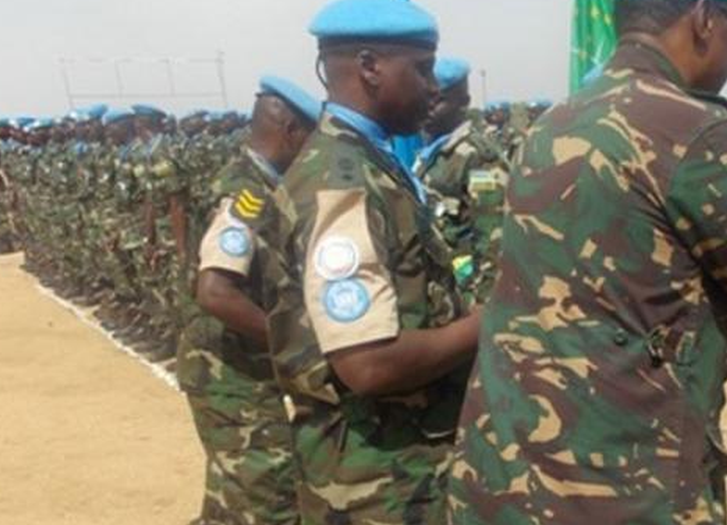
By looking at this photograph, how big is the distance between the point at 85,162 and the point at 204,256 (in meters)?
8.40

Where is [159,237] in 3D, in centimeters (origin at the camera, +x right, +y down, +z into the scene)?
(-182, -21, 874)

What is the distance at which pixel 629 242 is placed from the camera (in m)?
1.57

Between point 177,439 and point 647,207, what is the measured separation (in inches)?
228

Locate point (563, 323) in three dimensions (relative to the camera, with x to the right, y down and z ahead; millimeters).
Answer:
(355, 108, 1640)

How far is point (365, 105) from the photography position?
2.35 meters

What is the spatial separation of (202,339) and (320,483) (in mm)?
1658

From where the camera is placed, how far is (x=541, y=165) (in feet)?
5.58

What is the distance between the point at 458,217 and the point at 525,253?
3.44m

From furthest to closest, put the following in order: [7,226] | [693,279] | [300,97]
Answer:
[7,226], [300,97], [693,279]

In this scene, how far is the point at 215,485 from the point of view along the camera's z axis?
4.07m

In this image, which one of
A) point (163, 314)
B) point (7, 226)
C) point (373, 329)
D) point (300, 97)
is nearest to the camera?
point (373, 329)

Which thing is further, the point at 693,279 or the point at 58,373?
the point at 58,373

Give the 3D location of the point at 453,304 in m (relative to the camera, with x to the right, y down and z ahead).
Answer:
(0.23, 0.11, 2.35)

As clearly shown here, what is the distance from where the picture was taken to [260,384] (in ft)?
12.5

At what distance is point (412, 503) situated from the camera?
2.28 metres

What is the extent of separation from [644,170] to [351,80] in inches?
38.7

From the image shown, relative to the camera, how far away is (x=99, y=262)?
11.1m

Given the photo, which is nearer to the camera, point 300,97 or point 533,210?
point 533,210

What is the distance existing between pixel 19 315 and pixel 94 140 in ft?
7.96

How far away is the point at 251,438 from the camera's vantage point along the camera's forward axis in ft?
12.5

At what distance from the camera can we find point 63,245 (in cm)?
1258

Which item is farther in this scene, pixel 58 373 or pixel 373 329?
pixel 58 373
